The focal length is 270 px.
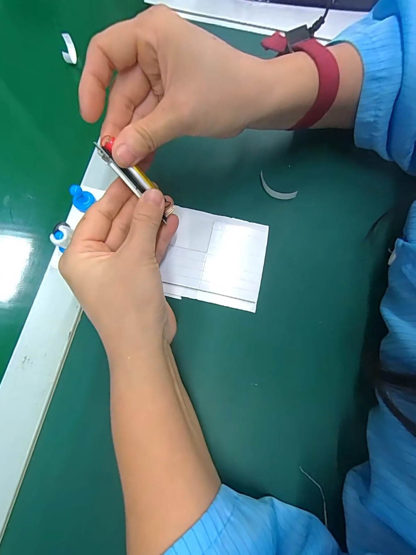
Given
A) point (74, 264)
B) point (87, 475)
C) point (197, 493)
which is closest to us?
point (197, 493)

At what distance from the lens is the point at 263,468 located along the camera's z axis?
19.8 cm

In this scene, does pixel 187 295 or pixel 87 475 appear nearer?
pixel 187 295

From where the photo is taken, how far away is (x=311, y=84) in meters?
0.183

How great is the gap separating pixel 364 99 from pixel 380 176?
0.080 metres

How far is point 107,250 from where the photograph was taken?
0.609ft

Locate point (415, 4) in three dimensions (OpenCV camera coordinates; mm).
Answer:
(155, -204, 199)

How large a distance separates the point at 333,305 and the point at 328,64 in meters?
0.178

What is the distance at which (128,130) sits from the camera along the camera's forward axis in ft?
0.544

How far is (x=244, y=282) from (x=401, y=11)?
0.236 meters

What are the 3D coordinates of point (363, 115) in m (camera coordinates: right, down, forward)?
(0.126, -0.132, 0.218)

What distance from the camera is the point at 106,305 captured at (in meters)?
0.157

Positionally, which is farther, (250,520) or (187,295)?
(187,295)

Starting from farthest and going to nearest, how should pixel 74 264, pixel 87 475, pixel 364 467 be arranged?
pixel 87 475 → pixel 364 467 → pixel 74 264

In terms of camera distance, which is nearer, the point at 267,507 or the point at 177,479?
the point at 177,479

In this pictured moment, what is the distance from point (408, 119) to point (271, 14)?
242mm

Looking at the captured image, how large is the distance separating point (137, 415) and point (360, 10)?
482 millimetres

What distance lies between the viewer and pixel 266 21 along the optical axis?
332 mm

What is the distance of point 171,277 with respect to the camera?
227 millimetres

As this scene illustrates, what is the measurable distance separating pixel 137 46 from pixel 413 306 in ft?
0.776

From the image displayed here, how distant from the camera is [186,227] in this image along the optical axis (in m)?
0.240

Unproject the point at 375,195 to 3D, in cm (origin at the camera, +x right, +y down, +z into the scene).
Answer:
(16.0, -7.9, 25.8)

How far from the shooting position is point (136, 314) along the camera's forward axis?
0.156 metres
